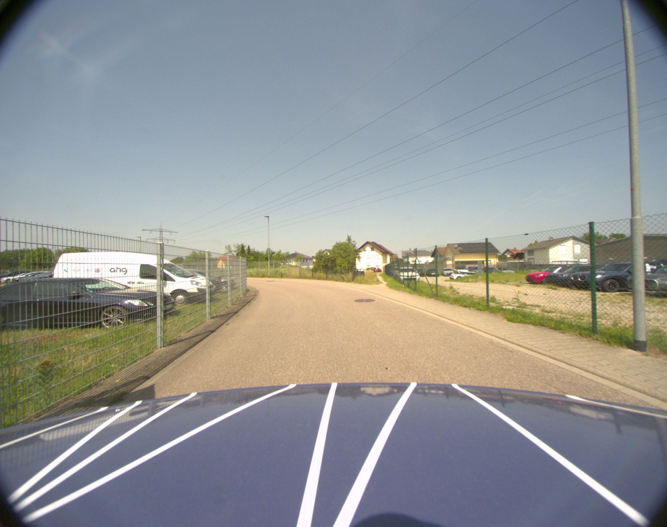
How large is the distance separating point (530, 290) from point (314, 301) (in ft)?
47.8

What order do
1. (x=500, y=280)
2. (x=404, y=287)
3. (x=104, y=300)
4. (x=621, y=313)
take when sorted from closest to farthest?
(x=104, y=300) < (x=621, y=313) < (x=404, y=287) < (x=500, y=280)

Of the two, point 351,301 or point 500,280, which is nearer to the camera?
point 351,301

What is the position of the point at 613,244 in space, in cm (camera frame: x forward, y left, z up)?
(3475, -4135, 314)

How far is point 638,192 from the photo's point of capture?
3.45 meters

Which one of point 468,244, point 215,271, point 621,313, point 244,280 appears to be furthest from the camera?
point 468,244

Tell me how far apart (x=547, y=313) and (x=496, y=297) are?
4.51m

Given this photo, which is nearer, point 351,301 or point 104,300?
point 104,300

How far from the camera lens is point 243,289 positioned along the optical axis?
12877mm

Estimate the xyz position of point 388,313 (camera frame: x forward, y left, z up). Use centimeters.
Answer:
(785, -179, -159)

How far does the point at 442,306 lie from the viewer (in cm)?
824

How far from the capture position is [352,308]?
894 cm

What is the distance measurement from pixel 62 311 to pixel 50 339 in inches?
187

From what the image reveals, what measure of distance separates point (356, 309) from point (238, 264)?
20.8 ft

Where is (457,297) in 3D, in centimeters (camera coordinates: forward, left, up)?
(1327, -696, -180)

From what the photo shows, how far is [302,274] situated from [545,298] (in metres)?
20.2

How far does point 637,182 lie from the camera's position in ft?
11.4

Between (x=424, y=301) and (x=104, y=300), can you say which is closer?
(x=104, y=300)

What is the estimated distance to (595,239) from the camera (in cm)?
411

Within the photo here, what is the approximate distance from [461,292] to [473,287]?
363cm

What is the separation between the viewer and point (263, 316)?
8171mm

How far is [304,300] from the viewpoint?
11.3 meters

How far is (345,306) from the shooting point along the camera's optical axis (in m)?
9.46
